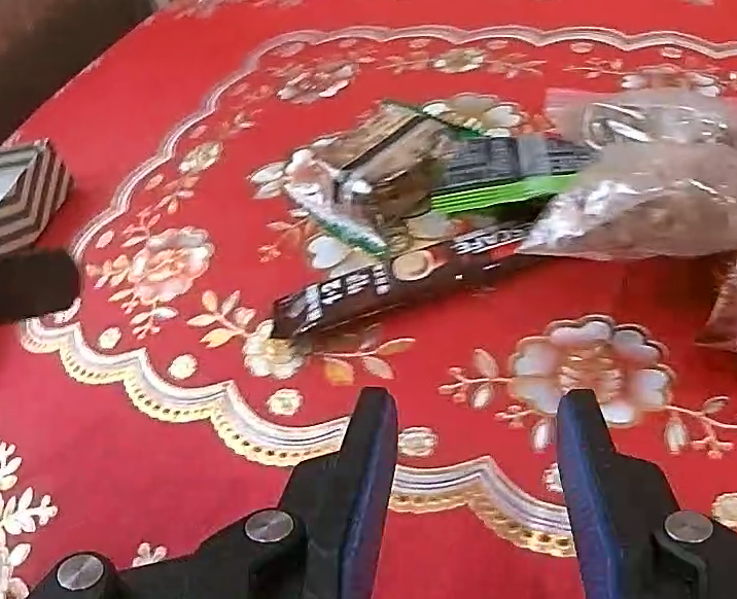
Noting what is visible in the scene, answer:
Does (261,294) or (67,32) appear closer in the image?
(261,294)

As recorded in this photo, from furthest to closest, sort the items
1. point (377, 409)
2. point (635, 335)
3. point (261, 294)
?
point (261, 294), point (635, 335), point (377, 409)

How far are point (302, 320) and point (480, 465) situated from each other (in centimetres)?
8.5

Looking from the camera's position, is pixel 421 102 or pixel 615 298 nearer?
pixel 615 298

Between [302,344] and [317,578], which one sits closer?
[317,578]

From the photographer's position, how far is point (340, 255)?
0.26 m

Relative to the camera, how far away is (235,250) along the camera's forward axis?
0.28m

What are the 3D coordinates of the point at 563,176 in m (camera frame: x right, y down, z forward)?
(0.066, -0.042, 0.205)

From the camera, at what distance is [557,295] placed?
0.702 ft

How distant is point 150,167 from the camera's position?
358 millimetres

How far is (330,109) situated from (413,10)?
0.389 feet

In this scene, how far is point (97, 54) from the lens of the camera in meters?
0.75

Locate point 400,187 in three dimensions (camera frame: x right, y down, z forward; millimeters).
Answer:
(13, -44, 249)

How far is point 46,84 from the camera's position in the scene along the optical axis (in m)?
0.70

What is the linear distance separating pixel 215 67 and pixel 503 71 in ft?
0.72

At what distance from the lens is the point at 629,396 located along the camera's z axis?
0.593 feet

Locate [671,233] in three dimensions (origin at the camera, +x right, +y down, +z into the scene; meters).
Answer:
(0.083, -0.018, 0.161)

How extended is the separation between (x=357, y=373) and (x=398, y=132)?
107mm

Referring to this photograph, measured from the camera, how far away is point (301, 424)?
0.21m

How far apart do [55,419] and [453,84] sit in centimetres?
25.6

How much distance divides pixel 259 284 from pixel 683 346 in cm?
16.7

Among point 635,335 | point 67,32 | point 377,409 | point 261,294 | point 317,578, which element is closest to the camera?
point 317,578

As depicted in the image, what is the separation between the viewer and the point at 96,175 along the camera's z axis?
0.38 m
